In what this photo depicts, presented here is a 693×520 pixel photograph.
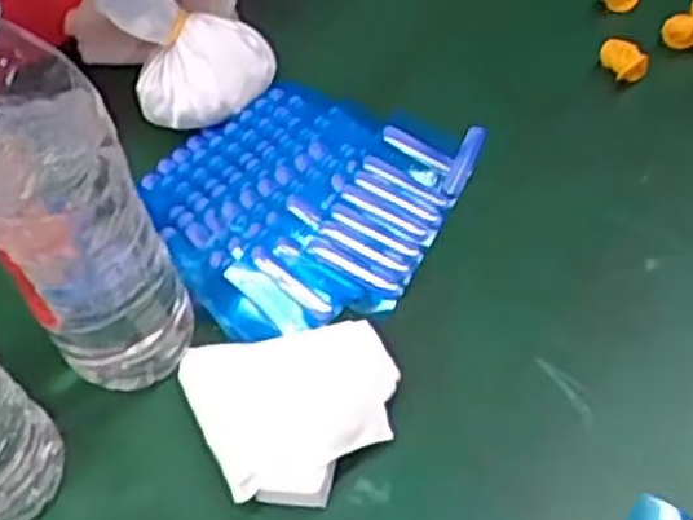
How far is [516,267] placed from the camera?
47.4 centimetres

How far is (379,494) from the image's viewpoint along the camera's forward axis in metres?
0.426

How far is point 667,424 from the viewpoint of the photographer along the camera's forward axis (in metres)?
0.429

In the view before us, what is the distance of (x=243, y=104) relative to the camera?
1.787 ft

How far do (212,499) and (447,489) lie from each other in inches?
3.99

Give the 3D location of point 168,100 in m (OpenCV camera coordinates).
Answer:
(-0.097, -0.087, 0.535)

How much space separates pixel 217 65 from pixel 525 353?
0.229m

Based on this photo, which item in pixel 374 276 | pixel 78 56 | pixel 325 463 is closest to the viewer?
pixel 325 463

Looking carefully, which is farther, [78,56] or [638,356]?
[78,56]

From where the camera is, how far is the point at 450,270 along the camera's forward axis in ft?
1.562

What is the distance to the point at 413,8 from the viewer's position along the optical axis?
66.1cm

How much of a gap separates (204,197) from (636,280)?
0.732ft

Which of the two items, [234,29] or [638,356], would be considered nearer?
[638,356]

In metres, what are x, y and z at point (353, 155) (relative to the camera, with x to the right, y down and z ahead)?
(0.004, -0.056, 0.518)

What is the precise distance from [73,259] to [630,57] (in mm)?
324

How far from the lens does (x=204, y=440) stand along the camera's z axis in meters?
0.441

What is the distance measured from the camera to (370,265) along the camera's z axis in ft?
1.637

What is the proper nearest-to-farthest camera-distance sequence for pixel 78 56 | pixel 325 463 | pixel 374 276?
1. pixel 325 463
2. pixel 374 276
3. pixel 78 56

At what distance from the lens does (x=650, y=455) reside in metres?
0.421

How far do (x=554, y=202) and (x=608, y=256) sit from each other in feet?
0.136

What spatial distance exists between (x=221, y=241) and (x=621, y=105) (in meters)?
0.235

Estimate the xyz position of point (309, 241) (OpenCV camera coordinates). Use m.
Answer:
(-0.019, -0.010, 0.498)
